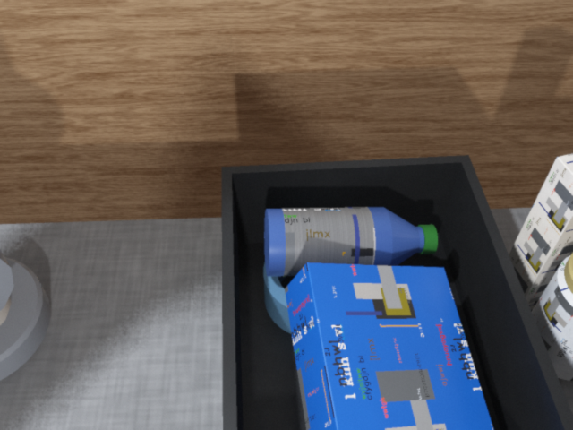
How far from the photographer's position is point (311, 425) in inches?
18.77

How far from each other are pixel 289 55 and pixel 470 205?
45.0cm

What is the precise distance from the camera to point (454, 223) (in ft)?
2.11

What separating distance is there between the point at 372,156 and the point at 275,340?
1.900ft

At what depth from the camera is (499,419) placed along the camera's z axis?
0.55m

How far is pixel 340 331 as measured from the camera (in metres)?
0.48

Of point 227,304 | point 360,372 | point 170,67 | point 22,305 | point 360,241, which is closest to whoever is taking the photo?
point 360,372

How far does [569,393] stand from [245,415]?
0.32 m

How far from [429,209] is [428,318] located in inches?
7.09

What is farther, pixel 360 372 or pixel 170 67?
pixel 170 67

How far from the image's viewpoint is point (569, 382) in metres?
0.58

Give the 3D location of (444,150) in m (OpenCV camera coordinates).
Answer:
(0.296, -0.122, 1.099)

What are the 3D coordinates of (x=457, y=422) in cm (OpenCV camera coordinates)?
(13.8, 16.8, 47.4)

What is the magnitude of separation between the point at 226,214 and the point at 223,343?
0.451ft

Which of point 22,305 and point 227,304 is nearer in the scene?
point 227,304

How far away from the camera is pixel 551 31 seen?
0.92 m

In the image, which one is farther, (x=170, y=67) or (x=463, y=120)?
(x=463, y=120)

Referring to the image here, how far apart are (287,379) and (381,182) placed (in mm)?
226

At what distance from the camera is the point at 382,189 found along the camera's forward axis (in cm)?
63.4

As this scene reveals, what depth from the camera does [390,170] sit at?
61.3 centimetres

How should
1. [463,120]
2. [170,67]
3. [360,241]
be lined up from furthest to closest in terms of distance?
1. [463,120]
2. [170,67]
3. [360,241]

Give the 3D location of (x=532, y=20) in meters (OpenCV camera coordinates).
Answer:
(0.377, -0.299, 0.899)

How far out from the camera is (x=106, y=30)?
2.883 ft
